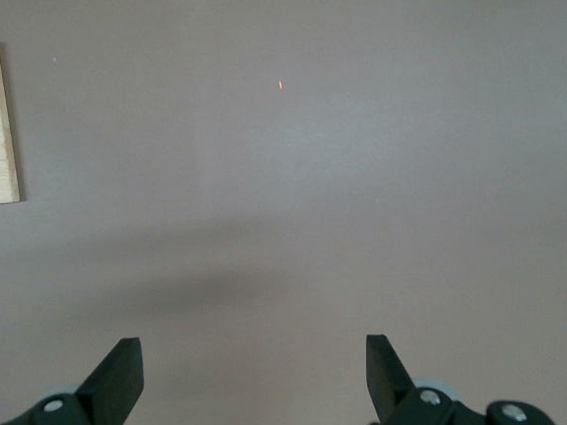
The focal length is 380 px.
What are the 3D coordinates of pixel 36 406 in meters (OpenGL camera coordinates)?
(-0.068, -0.054, -0.104)

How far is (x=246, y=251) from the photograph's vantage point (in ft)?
1.926

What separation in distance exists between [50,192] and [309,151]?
398 millimetres

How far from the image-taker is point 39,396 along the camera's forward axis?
0.595m

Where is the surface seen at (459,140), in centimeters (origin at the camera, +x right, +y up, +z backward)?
(27.0, 11.1, -58.3)

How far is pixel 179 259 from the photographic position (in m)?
0.585

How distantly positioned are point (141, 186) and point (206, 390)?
334 millimetres

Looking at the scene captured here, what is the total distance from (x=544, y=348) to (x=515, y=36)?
492 millimetres

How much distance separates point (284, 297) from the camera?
0.594 metres

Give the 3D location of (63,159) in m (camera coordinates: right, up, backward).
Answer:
(-0.333, 0.080, -0.568)

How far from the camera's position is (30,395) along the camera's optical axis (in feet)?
1.953

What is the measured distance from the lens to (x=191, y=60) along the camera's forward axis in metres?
0.562

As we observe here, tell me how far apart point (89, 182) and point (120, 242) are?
10.3cm

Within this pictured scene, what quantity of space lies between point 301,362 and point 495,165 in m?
0.431

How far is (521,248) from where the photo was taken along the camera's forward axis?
0.599m

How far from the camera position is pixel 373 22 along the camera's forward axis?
565mm

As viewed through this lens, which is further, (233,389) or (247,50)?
(233,389)

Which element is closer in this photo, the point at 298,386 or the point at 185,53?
the point at 185,53

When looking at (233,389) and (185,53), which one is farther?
(233,389)

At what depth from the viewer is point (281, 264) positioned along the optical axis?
0.590 m

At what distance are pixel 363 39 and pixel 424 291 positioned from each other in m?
0.399
